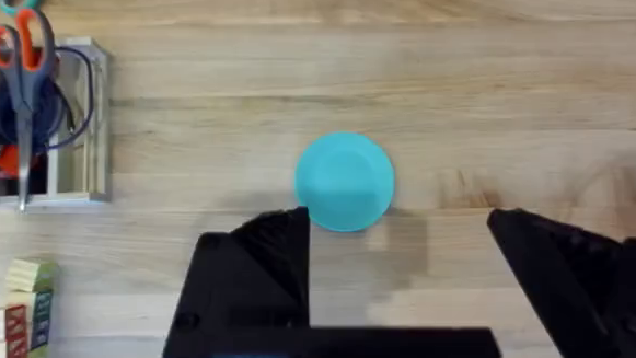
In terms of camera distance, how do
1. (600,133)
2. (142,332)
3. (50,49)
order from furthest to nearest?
(600,133) > (142,332) > (50,49)

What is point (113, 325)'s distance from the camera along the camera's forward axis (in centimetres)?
43.5

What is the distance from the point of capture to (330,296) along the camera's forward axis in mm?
447

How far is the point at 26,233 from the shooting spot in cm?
44.5

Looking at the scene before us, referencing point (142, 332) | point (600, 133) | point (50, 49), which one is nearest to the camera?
point (50, 49)

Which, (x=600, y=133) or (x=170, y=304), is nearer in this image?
(x=170, y=304)

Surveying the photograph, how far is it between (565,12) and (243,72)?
1.315ft

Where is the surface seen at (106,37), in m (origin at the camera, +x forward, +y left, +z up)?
(0.481, 0.256, 0.171)

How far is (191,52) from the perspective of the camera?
0.482 m

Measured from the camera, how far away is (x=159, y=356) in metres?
0.432

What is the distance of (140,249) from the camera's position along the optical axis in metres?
0.447

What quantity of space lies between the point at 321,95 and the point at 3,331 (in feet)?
1.331

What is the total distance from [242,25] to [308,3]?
85mm

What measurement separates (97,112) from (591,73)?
587 millimetres

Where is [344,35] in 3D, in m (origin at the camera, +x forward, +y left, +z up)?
(0.490, -0.032, 0.174)

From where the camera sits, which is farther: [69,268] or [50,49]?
[69,268]

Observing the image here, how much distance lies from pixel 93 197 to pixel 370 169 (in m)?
0.306

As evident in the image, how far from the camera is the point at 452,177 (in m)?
0.470

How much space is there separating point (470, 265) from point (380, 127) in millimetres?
189

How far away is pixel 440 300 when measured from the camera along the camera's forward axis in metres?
0.451

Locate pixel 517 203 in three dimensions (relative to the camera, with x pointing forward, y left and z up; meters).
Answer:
(0.468, -0.231, -0.028)

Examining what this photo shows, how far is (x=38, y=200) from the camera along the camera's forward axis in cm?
41.0
